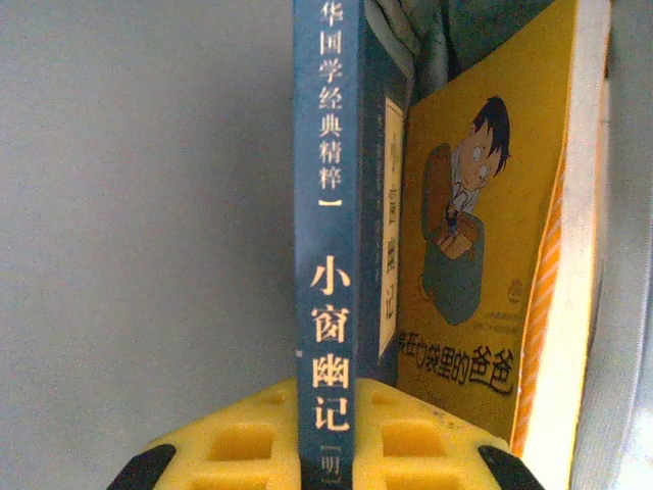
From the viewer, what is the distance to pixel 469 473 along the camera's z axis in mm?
59

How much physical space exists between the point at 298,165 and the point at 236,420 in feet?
0.152

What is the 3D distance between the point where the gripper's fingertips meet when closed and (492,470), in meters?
0.042

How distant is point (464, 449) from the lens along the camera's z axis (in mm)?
64

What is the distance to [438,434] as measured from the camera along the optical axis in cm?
7.0

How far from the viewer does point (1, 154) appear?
0.168 meters

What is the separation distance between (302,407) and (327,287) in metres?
0.020

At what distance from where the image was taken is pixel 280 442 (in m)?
0.067

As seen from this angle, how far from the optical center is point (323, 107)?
0.198 feet

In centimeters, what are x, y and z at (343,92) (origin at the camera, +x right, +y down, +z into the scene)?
(0.3, -2.4, 6.0)

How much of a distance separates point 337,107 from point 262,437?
0.187ft

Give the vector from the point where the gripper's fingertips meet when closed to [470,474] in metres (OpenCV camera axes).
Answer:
(0.021, -0.002, -0.035)

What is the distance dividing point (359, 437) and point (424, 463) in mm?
12

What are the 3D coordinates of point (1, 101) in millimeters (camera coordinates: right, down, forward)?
(-138, -63, 168)

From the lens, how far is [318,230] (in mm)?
62

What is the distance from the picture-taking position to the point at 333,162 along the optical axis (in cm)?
6.1

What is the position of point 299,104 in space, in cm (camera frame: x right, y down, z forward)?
(-0.4, -2.2, 6.0)

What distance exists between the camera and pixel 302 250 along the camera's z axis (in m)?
0.062
